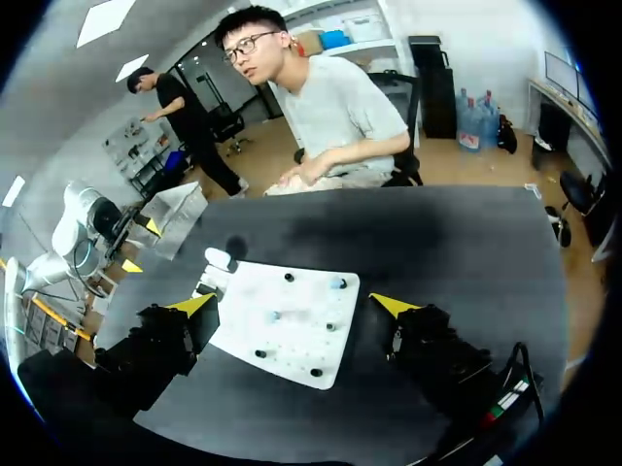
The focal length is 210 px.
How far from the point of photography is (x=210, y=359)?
25.6 centimetres

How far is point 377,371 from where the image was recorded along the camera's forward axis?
7.04 inches

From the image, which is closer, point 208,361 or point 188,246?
point 208,361

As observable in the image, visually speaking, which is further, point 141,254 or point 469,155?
point 469,155

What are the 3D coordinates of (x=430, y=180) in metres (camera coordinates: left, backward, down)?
(-0.971, -1.290, -0.349)

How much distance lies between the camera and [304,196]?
0.433 m

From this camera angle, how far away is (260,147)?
2860mm

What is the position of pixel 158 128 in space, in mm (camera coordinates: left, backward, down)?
(3243, -3518, -2261)

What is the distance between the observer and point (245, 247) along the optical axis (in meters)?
0.399

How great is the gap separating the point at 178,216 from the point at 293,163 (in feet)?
5.900

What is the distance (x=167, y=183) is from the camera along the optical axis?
3003 mm

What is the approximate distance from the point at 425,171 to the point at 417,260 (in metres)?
1.474

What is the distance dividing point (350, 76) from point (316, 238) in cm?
44.6

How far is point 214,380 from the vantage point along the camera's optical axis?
0.229 meters

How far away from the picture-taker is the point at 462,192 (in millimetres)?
281

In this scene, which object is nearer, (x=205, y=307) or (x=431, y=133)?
(x=205, y=307)

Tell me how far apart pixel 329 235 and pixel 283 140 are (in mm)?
2695
